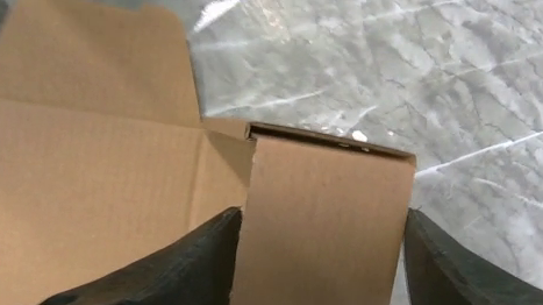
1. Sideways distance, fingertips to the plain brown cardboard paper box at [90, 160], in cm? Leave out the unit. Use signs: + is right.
-10.1
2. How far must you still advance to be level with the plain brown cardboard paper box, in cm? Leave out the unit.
4.4
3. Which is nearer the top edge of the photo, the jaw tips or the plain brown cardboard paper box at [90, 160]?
the plain brown cardboard paper box at [90, 160]
